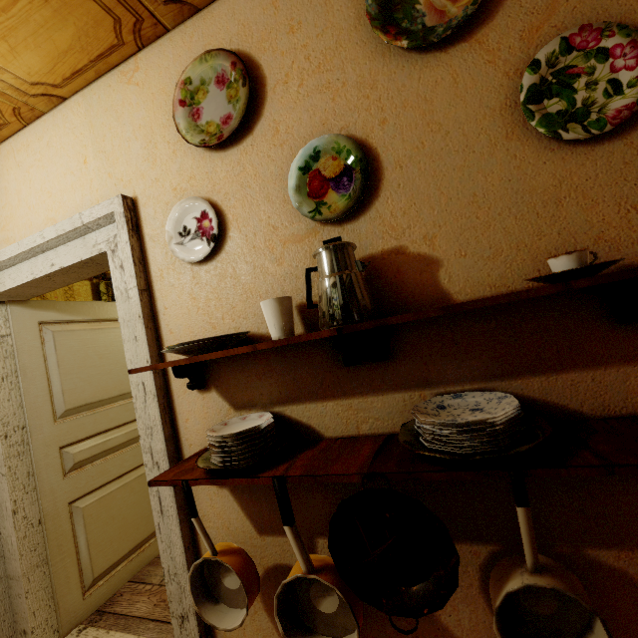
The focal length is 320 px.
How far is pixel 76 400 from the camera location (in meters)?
2.25

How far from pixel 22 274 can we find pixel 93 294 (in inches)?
72.0

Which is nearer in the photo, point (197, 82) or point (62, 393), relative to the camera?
point (197, 82)

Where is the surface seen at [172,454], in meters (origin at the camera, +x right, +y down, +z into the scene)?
(-0.64, 0.59, 1.39)

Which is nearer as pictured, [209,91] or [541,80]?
[541,80]

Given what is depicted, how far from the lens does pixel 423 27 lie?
101 centimetres

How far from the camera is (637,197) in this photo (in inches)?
33.5

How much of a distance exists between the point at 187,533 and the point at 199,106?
180 cm

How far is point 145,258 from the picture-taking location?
1.45 metres

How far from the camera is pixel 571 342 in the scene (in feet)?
2.99

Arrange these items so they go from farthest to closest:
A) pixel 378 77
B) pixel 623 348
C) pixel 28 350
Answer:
pixel 28 350
pixel 378 77
pixel 623 348

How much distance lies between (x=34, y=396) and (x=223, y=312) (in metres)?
1.67

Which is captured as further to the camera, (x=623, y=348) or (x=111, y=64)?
(x=111, y=64)

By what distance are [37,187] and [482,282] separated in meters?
2.20

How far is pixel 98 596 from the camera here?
2.14 meters

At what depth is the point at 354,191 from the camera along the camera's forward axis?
109 cm

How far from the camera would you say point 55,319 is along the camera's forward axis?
2230mm

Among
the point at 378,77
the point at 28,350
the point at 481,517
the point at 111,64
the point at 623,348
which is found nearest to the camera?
the point at 623,348

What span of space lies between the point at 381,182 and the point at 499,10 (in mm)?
575

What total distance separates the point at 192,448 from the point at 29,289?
1.45m

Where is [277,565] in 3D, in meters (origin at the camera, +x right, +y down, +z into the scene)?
(-0.16, 0.98, 1.26)

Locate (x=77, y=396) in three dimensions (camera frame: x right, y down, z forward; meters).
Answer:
(-1.71, 0.55, 2.26)

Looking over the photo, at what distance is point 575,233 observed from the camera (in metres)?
0.90
